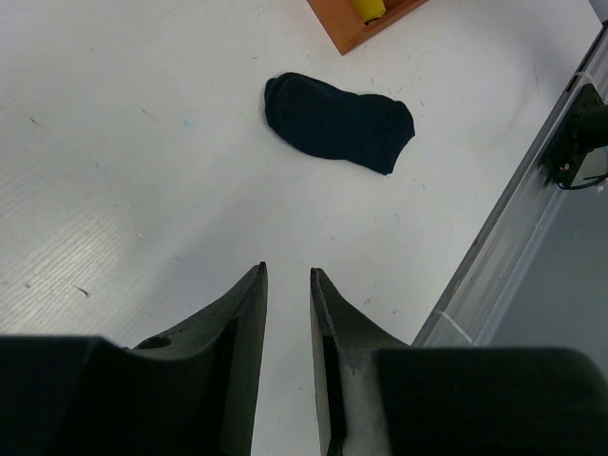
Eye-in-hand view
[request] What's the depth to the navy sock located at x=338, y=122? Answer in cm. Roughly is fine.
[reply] 41 cm
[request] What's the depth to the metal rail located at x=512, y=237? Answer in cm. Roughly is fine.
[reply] 53 cm
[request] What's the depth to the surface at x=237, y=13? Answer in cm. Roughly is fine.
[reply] 38 cm
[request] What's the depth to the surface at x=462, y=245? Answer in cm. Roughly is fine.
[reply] 49 cm
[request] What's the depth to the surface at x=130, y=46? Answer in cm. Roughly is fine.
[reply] 34 cm
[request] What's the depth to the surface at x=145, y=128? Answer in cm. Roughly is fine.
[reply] 34 cm
